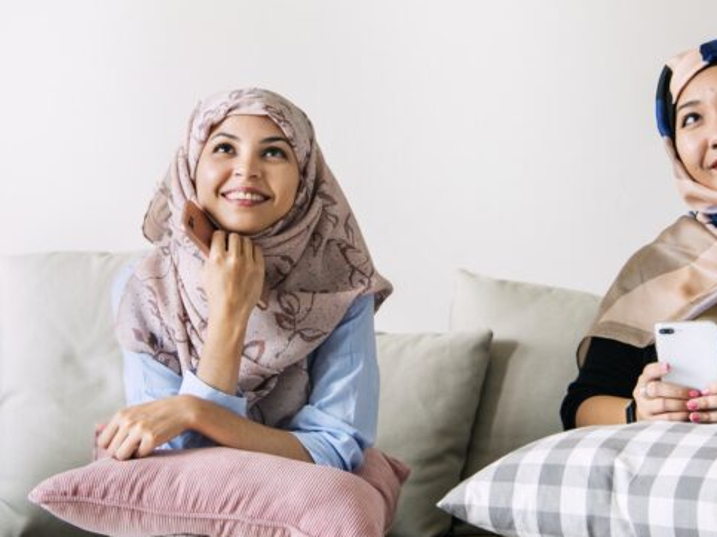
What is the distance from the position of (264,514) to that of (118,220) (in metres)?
1.17

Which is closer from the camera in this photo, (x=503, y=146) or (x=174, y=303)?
(x=174, y=303)

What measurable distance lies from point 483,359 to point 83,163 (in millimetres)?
941

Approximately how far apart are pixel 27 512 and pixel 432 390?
75 centimetres

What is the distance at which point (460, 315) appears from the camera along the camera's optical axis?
2.55 meters

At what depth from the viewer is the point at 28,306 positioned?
236cm

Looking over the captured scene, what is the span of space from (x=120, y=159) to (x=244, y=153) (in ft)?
2.48

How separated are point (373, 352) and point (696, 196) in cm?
62

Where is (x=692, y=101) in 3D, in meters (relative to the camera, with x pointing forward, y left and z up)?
(2.23, -0.56, 0.28)

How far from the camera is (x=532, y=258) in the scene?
9.27 feet

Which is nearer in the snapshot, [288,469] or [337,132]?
[288,469]

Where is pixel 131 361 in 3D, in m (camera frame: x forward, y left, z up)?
(2.07, 0.37, -0.15)

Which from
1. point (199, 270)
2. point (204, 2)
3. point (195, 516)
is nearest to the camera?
point (195, 516)

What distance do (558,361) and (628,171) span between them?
0.58 m

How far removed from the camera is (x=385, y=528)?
5.97ft

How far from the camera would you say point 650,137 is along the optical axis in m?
2.82

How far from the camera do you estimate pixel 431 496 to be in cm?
233

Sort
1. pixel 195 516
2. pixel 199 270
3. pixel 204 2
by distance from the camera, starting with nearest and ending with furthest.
pixel 195 516 → pixel 199 270 → pixel 204 2

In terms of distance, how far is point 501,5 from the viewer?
2.79m

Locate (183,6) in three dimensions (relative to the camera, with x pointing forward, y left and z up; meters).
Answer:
(2.72, 0.37, 0.56)

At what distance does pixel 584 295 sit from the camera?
8.25ft

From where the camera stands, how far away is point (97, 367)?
233 centimetres

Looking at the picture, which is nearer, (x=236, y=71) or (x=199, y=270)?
(x=199, y=270)
